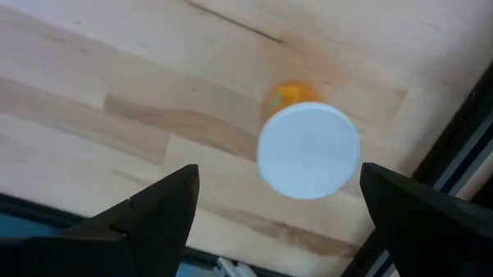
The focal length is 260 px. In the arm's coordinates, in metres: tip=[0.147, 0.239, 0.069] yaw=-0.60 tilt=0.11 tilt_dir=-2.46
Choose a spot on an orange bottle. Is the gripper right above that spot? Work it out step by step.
Orange bottle: pixel (309, 147)
Going straight down, the gripper lands at: (288, 178)
Offset right in the picture ≈ 0.009 m
Offset up in the picture ≈ 0.012 m
Picture right, in the arm's axes = (cos(yaw), sin(yaw)) = (cos(-0.60), sin(-0.60)) = (0.825, -0.565)
Picture up, in the arm's axes = (-sin(yaw), cos(yaw)) = (0.565, 0.825)
Move = offset right * picture right + offset up * picture up = 0.009 * (0.825, -0.565) + 0.012 * (0.565, 0.825) = (0.014, 0.005) m
Target = tip + move = (0.147, 0.239) + (0.014, 0.005) = (0.161, 0.244) m
Length of the move = sqrt(0.014^2 + 0.005^2) = 0.015 m
Lined up (within 0.02 m)? 0.015 < 0.02, so yes
